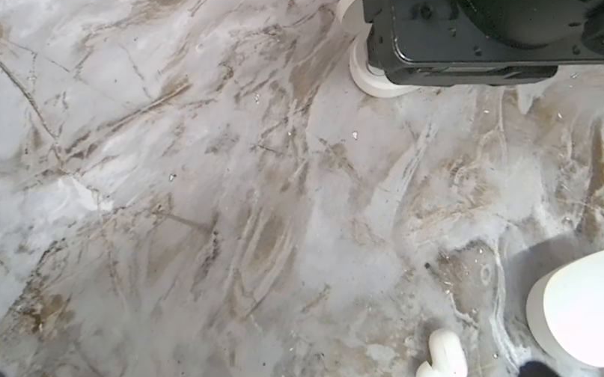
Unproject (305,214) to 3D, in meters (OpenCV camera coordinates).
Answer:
(0.001, 0.012, 0.270)

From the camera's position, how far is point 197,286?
0.840 feet

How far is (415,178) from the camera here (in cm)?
27.9

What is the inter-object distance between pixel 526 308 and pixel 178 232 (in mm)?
172

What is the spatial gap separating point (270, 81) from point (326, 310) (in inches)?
4.81

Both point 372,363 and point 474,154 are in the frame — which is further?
point 474,154

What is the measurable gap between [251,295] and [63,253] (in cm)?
9.8

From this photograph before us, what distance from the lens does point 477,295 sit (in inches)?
10.34

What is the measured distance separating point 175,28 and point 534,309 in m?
0.239

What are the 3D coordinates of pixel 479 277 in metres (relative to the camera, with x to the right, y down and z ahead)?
(0.086, 0.039, 0.265)

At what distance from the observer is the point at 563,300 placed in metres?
0.240

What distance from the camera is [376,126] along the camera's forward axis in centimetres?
28.6

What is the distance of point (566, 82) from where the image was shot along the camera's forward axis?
11.86 inches

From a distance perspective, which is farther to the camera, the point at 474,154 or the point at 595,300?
the point at 474,154

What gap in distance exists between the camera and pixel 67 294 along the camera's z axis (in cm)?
25.1

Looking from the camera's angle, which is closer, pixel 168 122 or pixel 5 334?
pixel 5 334

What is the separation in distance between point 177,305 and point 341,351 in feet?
0.268

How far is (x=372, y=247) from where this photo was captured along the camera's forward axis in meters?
0.266

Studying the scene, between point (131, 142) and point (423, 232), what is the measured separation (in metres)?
0.164

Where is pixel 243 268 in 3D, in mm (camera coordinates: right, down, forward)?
(-31, 36, 260)

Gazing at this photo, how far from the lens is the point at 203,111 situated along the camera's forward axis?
11.18 inches
